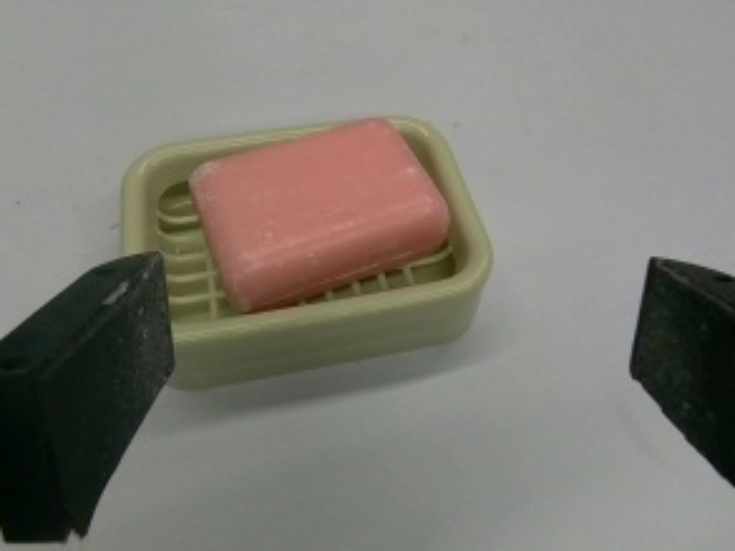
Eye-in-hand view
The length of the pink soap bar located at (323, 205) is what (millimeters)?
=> 73 mm
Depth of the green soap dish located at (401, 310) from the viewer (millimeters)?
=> 173 mm
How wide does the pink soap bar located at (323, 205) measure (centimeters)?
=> 5.1 cm
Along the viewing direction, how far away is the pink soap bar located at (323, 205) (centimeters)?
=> 17.4 cm
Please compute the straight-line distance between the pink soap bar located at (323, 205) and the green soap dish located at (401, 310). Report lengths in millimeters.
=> 42 mm
